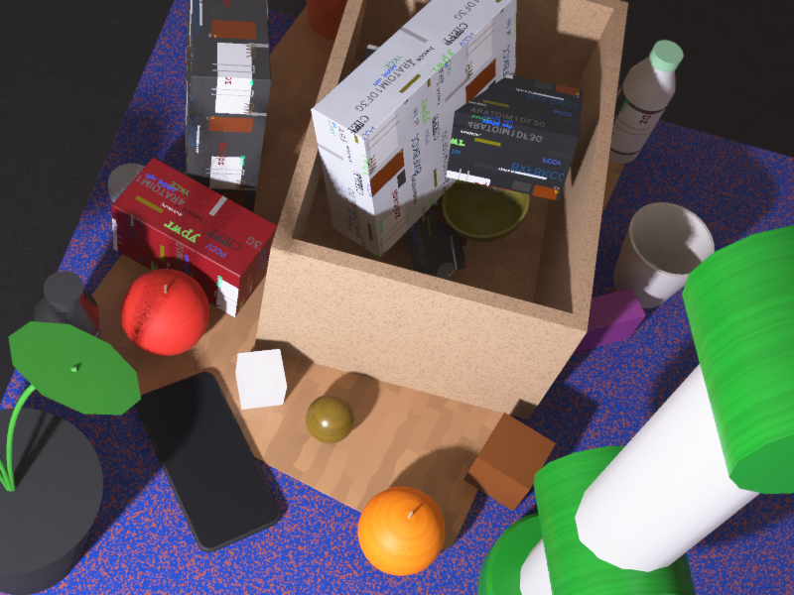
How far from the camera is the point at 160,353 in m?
1.005

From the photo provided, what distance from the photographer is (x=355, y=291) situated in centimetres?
94.4

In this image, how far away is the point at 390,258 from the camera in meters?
1.130

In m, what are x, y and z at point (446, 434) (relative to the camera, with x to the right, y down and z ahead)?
(0.044, 0.124, 1.049)

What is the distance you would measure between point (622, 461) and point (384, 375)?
1.116ft

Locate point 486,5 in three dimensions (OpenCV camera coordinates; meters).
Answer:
(0.076, -0.247, 0.983)

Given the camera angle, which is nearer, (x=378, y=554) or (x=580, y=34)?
(x=378, y=554)

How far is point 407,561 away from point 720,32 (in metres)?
1.680

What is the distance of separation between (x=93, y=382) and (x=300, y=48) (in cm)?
63.8

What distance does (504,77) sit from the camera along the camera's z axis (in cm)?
105.1

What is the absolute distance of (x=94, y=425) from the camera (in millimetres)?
995

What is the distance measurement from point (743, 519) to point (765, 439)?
0.535m

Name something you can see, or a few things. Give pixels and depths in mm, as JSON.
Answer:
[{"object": "cube", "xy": [260, 379], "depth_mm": 1002}, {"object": "cup", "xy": [664, 248], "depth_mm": 1169}]

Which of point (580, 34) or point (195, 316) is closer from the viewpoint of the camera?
point (195, 316)

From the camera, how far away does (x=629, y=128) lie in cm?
120.0

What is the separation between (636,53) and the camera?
222.9cm

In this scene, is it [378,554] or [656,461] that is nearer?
[656,461]

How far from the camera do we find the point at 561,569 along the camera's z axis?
83.2 centimetres
